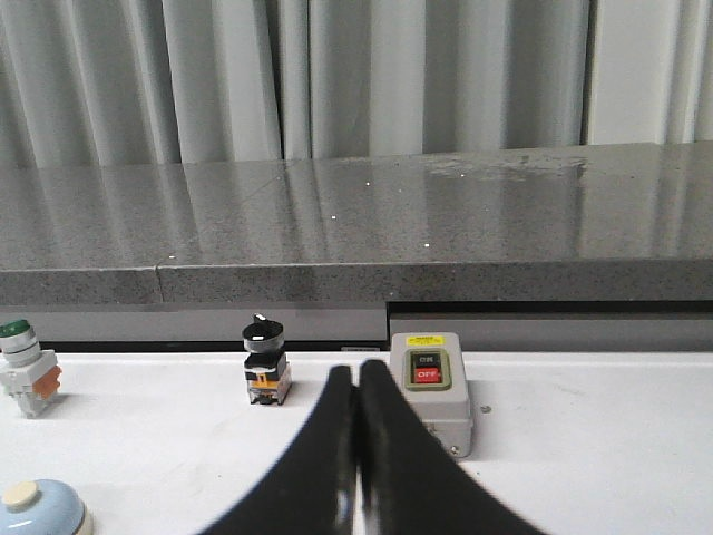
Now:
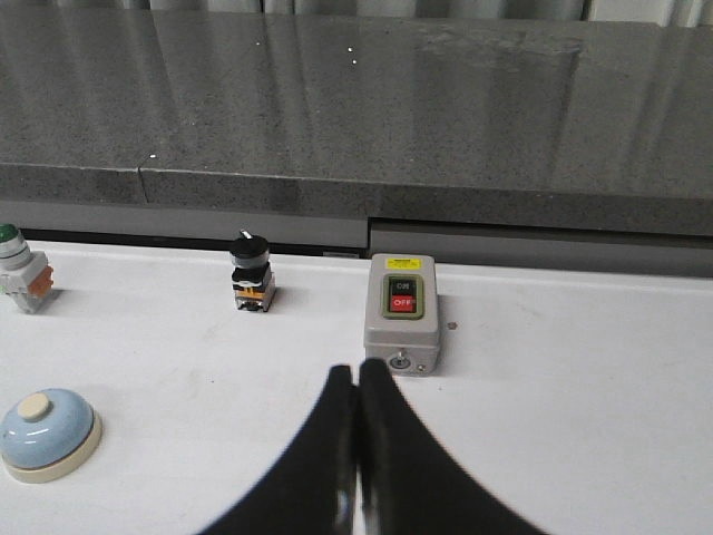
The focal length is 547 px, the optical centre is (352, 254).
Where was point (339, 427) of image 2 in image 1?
on the gripper
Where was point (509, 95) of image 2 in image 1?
[519, 196]
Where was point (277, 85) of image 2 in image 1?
[295, 202]
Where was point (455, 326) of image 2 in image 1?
[488, 409]
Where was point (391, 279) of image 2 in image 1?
[413, 354]
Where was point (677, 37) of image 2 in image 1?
[677, 150]
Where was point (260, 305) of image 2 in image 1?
[274, 398]
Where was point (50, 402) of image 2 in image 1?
[39, 492]
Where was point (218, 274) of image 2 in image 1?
[232, 372]
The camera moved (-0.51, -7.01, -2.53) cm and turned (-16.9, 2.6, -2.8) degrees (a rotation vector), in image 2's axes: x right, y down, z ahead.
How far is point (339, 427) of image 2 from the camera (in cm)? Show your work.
Match in image 1: it moves with the camera, so can't triangulate
Depth ≈ 8.5 cm
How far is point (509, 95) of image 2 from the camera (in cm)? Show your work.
Match in image 1: (519, 196)
Lens distortion: small
Without the rotation = (519, 196) rotated by (16.9, -2.6, 2.8) degrees = (511, 33)
Shift in y = 33 − 95 = -62 px
Pixels from centre = 33 − 254 = -221 px
Depth = (focal length × move down − pixels from centre × move ahead) / shift = (547 × (-7.01) − (-221) × (-2.53)) / (-62) = (-3834.47 − 559.13) / (-62) = -4393.6 / (-62) = 70.9 cm
